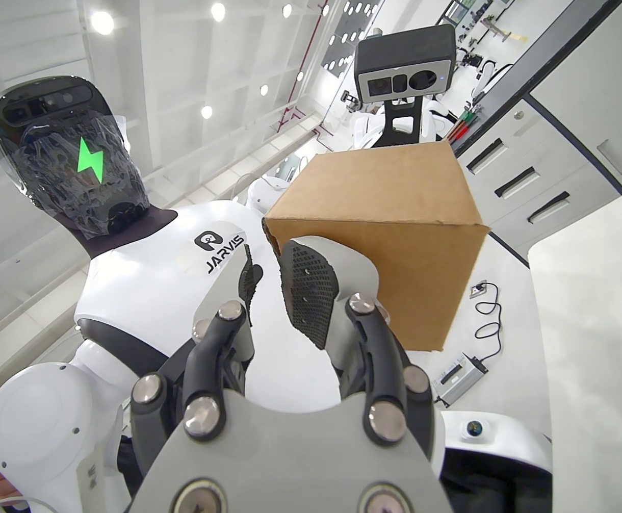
**Question:** Between the surface at (155, 59) and the surface at (64, 93), which is at greater depth?
**Answer:** The surface at (155, 59)

**Question:** Using depth, how far is the surface at (66, 37) from the surface at (94, 373)? (in cm)
**Answer:** ~463.1cm

**Question:** Not the pixel distance, the real one: how far is the surface at (122, 354) from the surface at (64, 93)? (in cm)
**Answer:** ~35.2cm

**Question:** Length of the straight line joining the surface at (155, 59) and the surface at (303, 314)? (in cm)
**Answer:** ~500.4cm

**Question:** I'm trying to figure out if the surface at (94, 373) or the surface at (66, 37) is closer to the camera. Which?
**Answer:** The surface at (94, 373)

**Question:** Find the depth of the surface at (122, 354). (in cm)
**Answer:** ~27.6cm

